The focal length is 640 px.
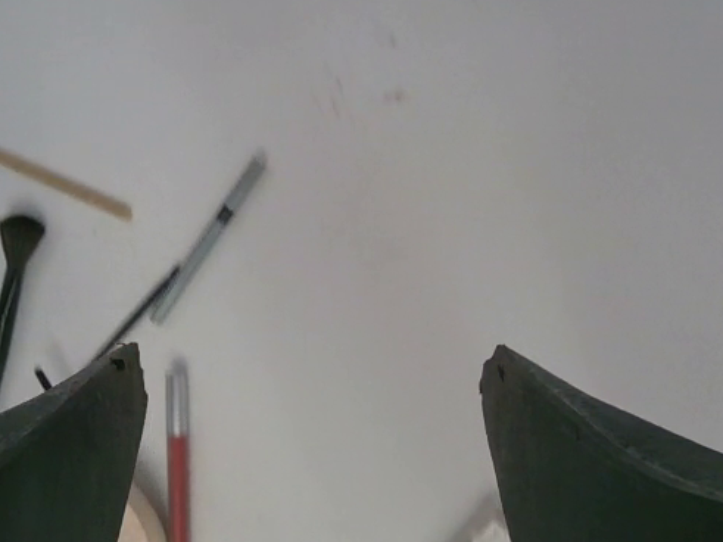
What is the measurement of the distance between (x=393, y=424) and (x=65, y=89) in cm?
33.4

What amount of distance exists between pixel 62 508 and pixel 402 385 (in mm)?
275

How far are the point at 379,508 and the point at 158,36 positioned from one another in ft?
1.102

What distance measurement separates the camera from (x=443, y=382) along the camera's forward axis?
0.352m

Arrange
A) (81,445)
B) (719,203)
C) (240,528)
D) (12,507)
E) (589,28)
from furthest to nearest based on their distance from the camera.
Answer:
(240,528)
(589,28)
(719,203)
(81,445)
(12,507)

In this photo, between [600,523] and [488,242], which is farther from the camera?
[488,242]

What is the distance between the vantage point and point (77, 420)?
0.334ft

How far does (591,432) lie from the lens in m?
0.095

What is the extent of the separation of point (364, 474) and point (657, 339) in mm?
173

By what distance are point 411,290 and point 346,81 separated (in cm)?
12.8

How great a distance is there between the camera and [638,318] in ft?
1.046

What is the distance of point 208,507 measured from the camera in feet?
1.327

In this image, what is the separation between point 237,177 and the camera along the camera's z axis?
1.311 feet

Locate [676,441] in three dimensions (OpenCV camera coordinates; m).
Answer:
(0.045, 0.025, 0.094)

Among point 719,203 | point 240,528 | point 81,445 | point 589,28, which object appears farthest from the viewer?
point 240,528

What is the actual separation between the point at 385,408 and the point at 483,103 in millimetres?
177

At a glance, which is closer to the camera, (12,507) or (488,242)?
(12,507)

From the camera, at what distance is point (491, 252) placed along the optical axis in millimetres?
344

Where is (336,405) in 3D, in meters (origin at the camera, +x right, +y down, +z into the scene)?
(-0.015, 0.080, 0.374)

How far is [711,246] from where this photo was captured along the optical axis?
1.012ft

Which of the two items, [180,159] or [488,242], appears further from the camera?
[180,159]

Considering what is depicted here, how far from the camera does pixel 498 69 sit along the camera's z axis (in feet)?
1.130

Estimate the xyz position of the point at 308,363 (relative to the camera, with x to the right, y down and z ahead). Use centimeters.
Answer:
(-3.2, 5.6, 38.1)
